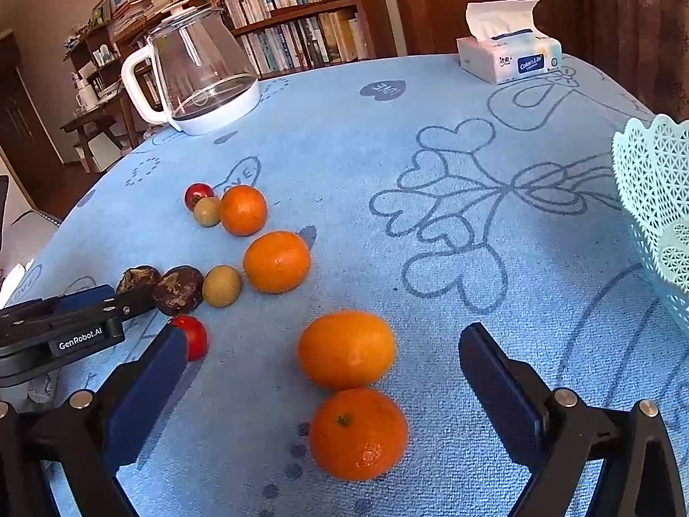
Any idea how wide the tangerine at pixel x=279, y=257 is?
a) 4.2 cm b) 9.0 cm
a)
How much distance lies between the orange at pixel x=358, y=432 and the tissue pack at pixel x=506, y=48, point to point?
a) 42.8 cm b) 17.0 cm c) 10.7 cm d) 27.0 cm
a)
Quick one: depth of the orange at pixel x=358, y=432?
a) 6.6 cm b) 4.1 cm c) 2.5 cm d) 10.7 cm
d)
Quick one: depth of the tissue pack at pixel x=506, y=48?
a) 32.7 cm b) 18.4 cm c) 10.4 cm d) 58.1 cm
a)
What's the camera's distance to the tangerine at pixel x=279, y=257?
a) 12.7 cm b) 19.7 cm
b)
